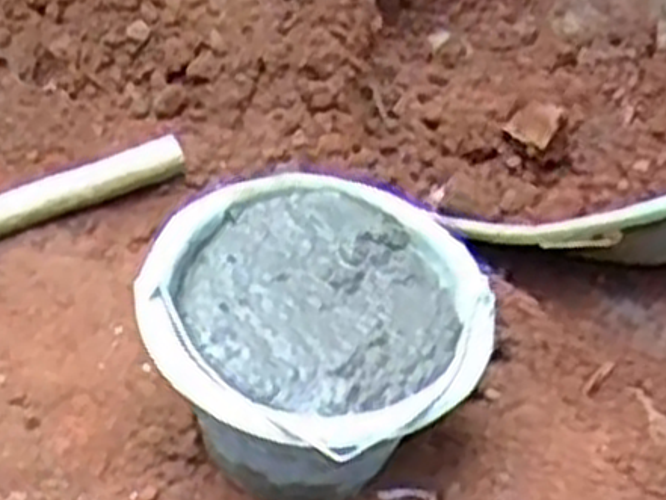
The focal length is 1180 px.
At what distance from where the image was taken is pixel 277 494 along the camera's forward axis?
0.909 m

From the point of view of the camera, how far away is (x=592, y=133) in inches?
48.87

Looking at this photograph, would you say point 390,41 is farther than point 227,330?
Yes

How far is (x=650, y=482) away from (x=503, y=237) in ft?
0.996

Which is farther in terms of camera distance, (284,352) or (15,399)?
(15,399)

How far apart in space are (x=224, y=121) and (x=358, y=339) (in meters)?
0.427

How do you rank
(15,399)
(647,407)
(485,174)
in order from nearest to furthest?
(15,399)
(647,407)
(485,174)

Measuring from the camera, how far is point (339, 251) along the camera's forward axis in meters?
0.894

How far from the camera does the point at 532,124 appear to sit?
117.7 cm

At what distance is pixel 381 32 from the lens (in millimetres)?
1402

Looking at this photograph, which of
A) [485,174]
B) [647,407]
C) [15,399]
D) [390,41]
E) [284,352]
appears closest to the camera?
[284,352]

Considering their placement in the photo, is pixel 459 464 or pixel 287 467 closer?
pixel 287 467

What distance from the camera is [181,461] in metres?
0.926

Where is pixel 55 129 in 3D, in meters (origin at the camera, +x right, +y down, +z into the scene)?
(-0.271, -0.118, 1.142)

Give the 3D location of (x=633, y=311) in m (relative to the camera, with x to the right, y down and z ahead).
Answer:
(0.297, 0.062, 1.193)

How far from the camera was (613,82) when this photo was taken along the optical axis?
1.291 m

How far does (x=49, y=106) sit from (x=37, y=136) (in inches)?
2.35

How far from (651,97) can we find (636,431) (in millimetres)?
358

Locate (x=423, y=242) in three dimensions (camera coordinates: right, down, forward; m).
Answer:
(0.070, -0.006, 0.928)

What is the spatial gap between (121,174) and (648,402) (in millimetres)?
533

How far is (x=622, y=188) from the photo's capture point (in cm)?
118.9

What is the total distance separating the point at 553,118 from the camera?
3.825ft

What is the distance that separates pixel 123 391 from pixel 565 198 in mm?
503
